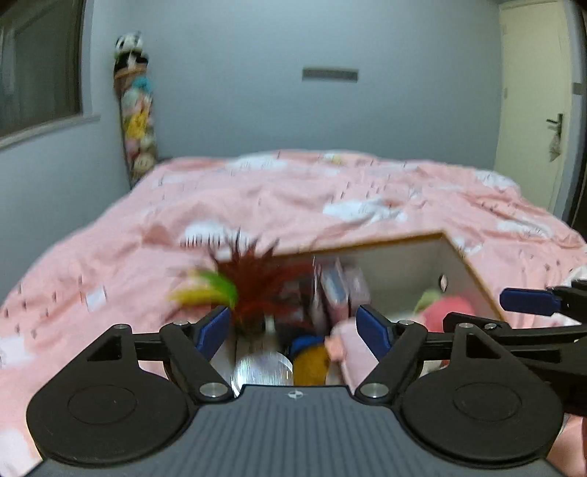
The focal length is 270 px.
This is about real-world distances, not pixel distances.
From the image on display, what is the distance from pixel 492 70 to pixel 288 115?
202.7 centimetres

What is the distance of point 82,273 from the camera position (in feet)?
1.372

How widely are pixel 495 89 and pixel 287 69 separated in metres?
1.957

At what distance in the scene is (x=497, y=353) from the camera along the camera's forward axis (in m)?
0.066

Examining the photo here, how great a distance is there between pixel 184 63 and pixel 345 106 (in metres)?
1.323

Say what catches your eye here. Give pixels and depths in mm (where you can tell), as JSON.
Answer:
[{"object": "door", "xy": [532, 110]}, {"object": "red feather toy", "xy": [257, 283], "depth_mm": 301}, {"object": "yellow plush", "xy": [312, 363], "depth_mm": 262}, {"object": "pink plush ball", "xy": [449, 308]}, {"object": "round mirror", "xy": [262, 369]}, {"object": "pink cloud-print duvet", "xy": [330, 198], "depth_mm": 725}]

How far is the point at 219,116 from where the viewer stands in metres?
1.902

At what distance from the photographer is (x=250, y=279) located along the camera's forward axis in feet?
1.001

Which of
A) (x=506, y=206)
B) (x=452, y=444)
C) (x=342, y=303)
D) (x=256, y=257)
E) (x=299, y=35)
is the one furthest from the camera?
(x=299, y=35)

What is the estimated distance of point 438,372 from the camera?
0.203ft

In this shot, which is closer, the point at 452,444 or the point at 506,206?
the point at 452,444

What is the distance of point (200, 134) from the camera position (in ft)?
6.422

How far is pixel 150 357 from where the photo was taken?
0.273ft

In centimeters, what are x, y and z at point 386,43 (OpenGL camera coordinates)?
(72.4, 159.5, -165.4)

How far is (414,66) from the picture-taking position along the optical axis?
68.31 inches

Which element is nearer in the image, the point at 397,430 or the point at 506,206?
the point at 397,430

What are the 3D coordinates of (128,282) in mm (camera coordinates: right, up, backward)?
(-262, -60, -372)

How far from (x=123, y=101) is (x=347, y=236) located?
2.068 m
